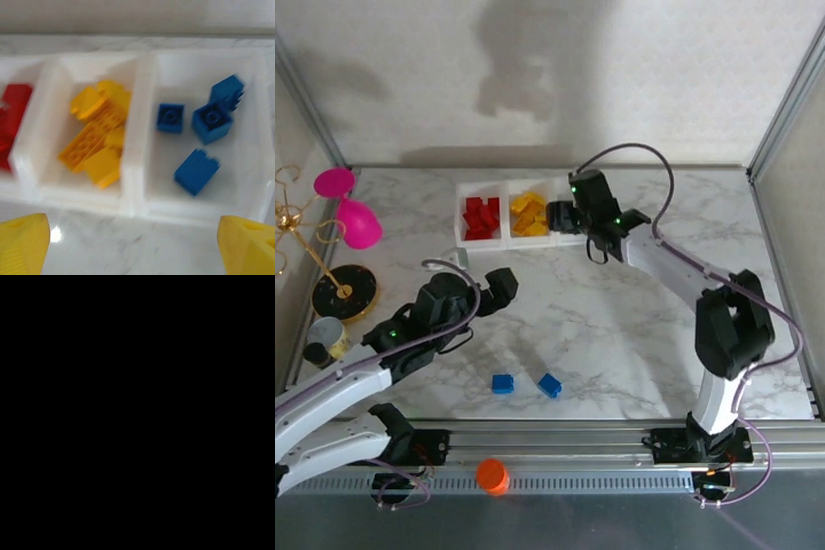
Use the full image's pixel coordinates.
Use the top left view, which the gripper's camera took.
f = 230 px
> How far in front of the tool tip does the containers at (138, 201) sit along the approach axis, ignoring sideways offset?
107 millimeters
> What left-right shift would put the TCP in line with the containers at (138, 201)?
right: 4 millimeters
